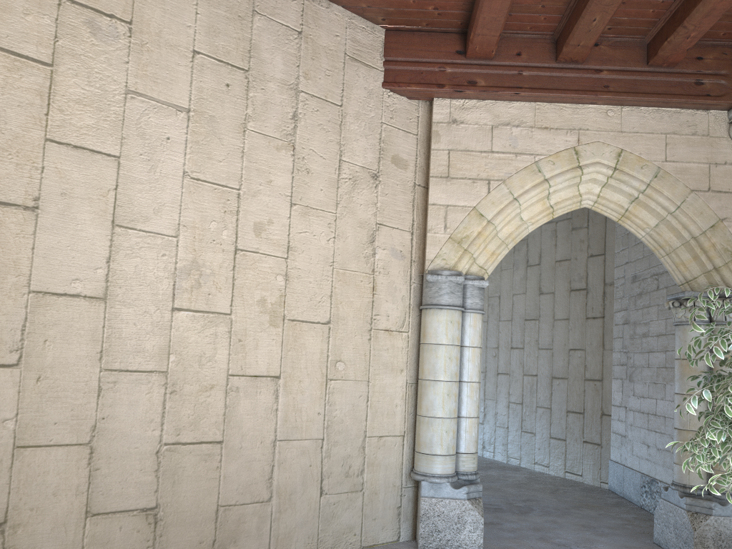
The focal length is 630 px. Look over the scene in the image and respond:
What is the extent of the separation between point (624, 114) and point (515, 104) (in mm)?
719

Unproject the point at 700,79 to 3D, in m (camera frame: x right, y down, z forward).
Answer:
(2.16, -1.45, 4.08)

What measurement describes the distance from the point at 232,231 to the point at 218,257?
0.55 ft

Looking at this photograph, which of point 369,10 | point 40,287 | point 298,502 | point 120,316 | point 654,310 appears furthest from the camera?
point 654,310

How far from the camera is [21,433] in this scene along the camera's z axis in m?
2.72

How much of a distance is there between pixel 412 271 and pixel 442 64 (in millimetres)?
1366

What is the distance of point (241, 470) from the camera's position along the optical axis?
3390 millimetres

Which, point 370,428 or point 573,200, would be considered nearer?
point 370,428

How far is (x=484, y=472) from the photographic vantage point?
278 inches

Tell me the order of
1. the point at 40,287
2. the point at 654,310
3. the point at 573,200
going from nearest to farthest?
the point at 40,287 < the point at 573,200 < the point at 654,310

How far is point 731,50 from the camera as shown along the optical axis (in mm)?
4094

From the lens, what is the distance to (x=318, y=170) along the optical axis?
3781mm

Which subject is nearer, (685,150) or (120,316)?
(120,316)

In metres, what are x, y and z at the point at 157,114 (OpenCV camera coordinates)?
(-1.04, -0.94, 3.15)

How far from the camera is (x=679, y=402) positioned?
421 centimetres

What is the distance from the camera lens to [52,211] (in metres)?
2.83

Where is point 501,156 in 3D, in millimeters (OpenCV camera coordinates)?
(899, -981, 4200)

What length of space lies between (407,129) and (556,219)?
376 centimetres

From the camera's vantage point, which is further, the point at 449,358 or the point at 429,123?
the point at 429,123

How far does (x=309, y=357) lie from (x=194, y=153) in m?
1.29

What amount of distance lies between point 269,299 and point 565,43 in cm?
240

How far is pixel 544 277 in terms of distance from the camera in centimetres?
757

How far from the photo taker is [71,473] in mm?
2844
